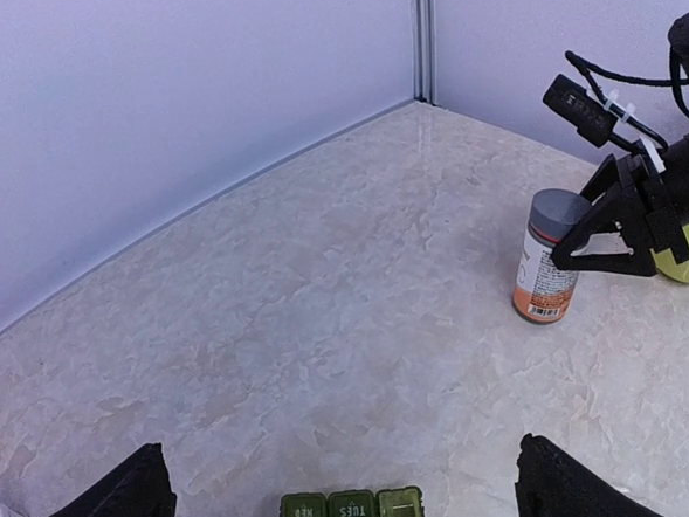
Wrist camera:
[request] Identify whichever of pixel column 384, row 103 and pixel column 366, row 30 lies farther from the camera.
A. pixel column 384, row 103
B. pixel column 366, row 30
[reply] A
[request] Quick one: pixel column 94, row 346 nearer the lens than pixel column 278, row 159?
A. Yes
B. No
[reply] A
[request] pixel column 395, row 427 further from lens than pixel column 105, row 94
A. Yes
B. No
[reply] B
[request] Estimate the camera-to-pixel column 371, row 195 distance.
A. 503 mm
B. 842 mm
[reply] A
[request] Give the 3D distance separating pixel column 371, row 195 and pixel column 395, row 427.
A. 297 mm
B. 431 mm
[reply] A
